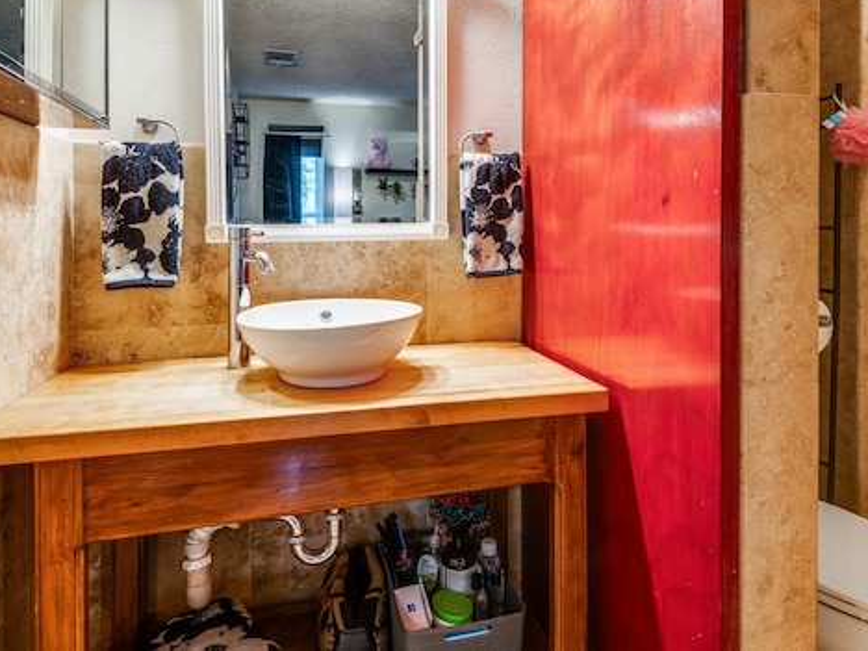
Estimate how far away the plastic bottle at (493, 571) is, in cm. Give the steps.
Opposite edges: (486, 536), (499, 615)
True size ~ 20.6 cm
Apparent size = sqrt((499 - 486)**2 + (615 - 536)**2) = 80 px
Focal length ~ 600 px
Depth = focal length * true size / apparent size = 600 * 20.6 / 80 = 154.5 cm
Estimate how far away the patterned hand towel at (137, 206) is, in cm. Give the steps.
Opposite edges: (142, 141), (142, 287)
True size ~ 34.8 cm
Apparent size = 287 - 141 = 146 px
Depth = focal length * true size / apparent size = 600 * 34.8 / 146 = 143.0 cm
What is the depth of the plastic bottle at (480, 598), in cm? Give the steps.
Opposite edges: (479, 571), (482, 620)
True size ~ 12.5 cm
Apparent size = sqrt((482 - 479)**2 + (620 - 571)**2) = 49 px
Depth = focal length * true size / apparent size = 600 * 12.5 / 49 = 153.1 cm
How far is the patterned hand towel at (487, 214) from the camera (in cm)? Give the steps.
Opposite edges: (490, 152), (494, 275)
True size ~ 34.1 cm
Apparent size = sqrt((494 - 490)**2 + (275 - 152)**2) = 123 px
Depth = focal length * true size / apparent size = 600 * 34.1 / 123 = 166.3 cm
